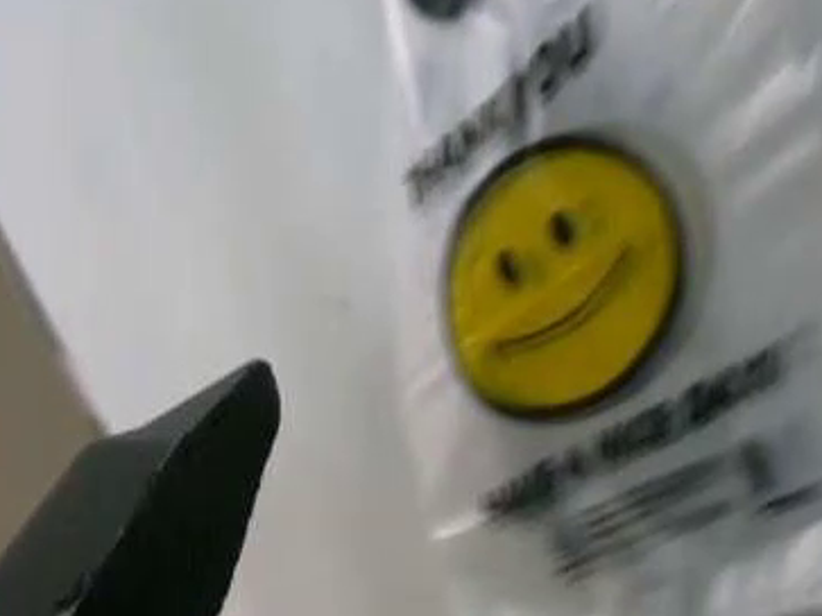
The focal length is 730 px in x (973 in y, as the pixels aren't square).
**Verify: width of the smiley @ column 567, row 254 > 200 millimeters? Return JSON.**
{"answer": false}

**Guess how far the smiley @ column 567, row 254 is from the lens. Report lengths in mm. Return JSON.**
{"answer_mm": 392}

